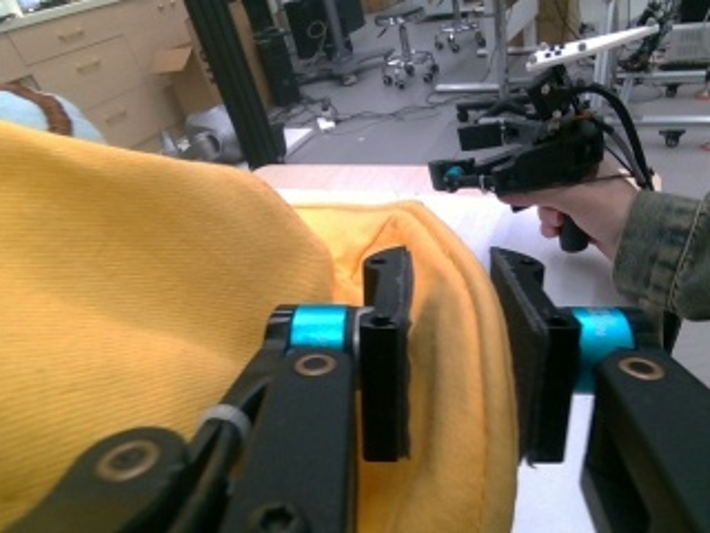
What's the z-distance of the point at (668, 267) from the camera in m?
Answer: 0.31
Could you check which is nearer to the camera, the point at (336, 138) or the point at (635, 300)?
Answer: point at (635, 300)
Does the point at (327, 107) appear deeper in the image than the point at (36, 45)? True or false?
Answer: True.
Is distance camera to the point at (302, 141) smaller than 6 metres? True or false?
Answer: True.
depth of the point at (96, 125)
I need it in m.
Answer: 2.89
